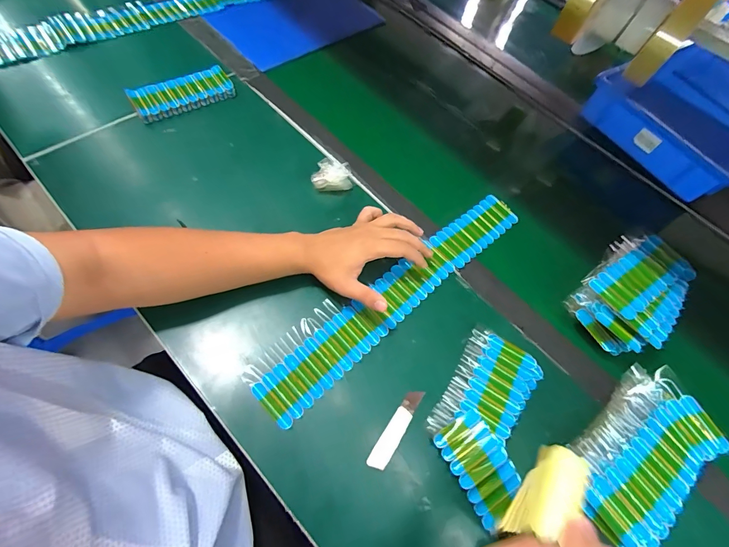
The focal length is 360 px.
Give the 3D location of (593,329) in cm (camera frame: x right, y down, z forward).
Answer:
(30.2, 7.4, 47.1)

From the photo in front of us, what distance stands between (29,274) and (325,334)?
0.280 metres

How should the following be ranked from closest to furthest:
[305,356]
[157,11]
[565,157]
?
[305,356] < [157,11] < [565,157]

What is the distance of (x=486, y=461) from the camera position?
388 millimetres

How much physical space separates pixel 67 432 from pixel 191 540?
15.6cm

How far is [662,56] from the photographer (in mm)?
588

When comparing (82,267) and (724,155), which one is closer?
(82,267)

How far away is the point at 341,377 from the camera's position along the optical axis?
1.393 ft

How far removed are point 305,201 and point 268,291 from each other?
0.655 ft

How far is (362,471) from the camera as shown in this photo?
1.262 ft

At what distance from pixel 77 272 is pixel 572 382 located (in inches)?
22.56

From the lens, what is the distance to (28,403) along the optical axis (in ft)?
0.907

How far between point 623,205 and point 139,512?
0.980m

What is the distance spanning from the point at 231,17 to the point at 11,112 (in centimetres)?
43.9

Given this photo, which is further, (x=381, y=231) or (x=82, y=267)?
(x=381, y=231)

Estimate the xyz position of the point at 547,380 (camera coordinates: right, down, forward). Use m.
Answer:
(0.236, 0.138, 0.459)

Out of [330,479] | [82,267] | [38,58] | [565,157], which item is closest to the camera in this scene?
[82,267]

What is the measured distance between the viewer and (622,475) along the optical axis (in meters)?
0.354

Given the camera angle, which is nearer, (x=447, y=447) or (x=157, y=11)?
(x=447, y=447)

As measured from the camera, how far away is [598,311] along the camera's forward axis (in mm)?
456

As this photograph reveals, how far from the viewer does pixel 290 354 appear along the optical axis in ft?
1.402

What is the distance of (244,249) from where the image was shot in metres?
0.416

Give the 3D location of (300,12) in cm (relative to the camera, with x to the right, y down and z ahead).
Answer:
(-13.7, -55.7, 75.9)
